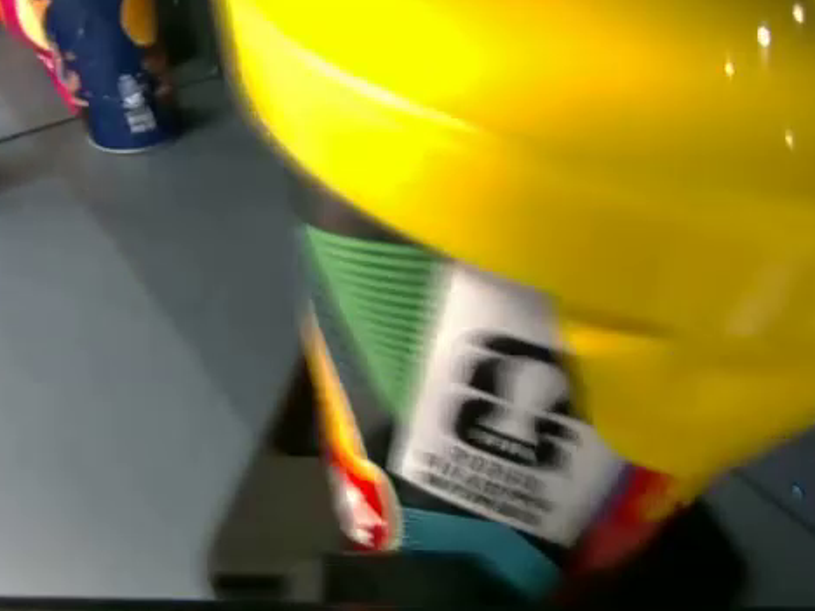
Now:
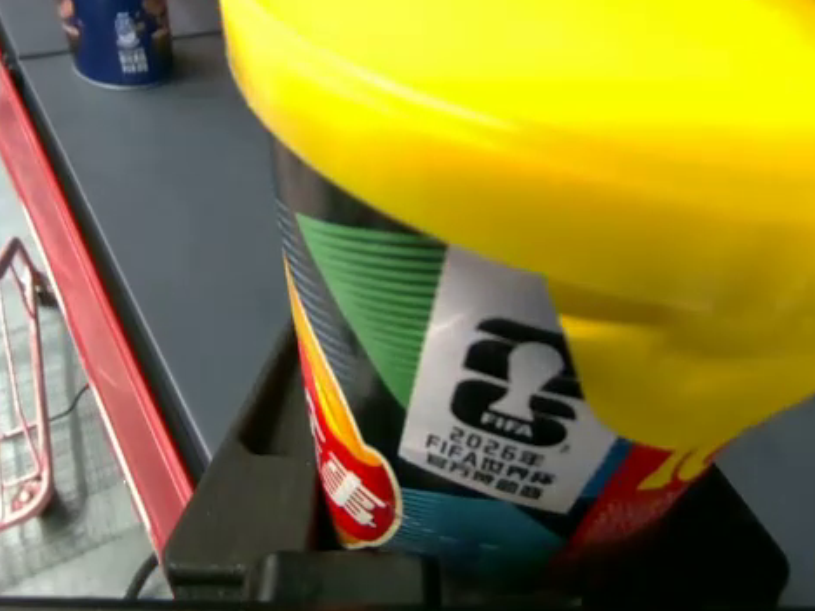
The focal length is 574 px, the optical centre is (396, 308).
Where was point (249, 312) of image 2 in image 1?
[12, 478]
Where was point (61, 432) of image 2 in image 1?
hidden
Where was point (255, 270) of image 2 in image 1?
[30, 419]
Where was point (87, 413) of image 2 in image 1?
hidden
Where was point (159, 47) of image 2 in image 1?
out of view
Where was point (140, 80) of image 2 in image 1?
out of view
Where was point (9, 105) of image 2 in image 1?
out of view
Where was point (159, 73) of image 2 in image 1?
out of view
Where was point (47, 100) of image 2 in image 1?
out of view
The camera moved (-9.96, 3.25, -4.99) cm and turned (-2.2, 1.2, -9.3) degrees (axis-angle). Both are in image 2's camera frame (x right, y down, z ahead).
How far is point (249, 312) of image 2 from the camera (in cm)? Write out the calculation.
Same point in image 1: (12, 478)
Lens distortion: small
With the camera's turn undone = (12, 478) rotated by (2.2, -1.2, 9.3) degrees = (-23, 391)
Parallax in x = -23 − 249 = -272 px
Pixels from centre = -23 − 396 = -419 px
Depth = (focal length × move right − pixels from centre × move ahead) / parallax = (574 × (-9.96) − (-419) × (-4.99)) / (-272) = (-5717.04 − 2090.81) / (-272) = -7807.85 / (-272) = 28.7 cm
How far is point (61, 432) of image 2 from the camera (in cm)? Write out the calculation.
Same point in image 1: hidden, so can't triangulate
Estimated depth ≈ 113.2 cm
